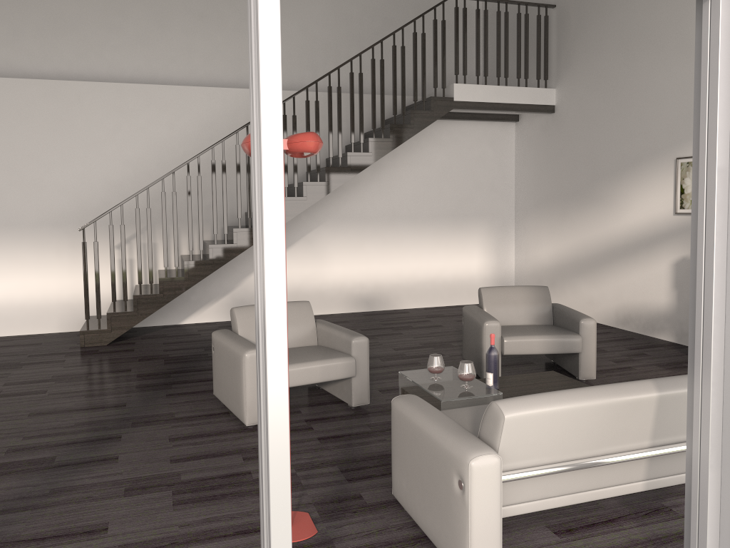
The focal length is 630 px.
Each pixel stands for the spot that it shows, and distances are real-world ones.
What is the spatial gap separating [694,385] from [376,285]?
22.0ft

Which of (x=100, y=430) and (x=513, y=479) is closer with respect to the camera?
(x=513, y=479)

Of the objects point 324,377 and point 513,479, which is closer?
point 513,479

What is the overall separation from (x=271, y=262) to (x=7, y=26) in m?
8.38

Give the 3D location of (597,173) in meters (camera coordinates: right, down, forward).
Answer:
(2.83, -0.93, 7.69)

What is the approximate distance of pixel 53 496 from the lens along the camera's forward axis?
325 cm

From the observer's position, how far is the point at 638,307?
7115mm

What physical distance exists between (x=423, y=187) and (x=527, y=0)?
3042 mm

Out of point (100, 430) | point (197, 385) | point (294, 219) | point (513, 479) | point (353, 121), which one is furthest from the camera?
point (294, 219)

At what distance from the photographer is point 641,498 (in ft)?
10.3

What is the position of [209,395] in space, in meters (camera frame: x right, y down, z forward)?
(-1.22, 1.15, 4.97)

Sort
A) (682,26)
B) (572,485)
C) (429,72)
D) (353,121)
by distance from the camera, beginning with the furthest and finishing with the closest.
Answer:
(429,72) → (353,121) → (682,26) → (572,485)

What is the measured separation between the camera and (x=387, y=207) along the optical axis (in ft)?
29.0

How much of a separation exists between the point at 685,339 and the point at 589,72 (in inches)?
134

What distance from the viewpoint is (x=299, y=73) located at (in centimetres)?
935

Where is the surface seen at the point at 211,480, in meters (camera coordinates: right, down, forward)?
(-0.83, 1.25, 3.42)

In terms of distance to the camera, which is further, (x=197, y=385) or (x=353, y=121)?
(x=353, y=121)

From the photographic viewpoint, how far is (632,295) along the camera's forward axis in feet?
23.6

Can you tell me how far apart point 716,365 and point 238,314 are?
342cm

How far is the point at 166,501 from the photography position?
10.5 feet

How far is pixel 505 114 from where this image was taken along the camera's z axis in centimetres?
922

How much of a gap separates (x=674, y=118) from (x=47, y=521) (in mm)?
6454

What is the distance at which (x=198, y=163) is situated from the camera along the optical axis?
23.2ft
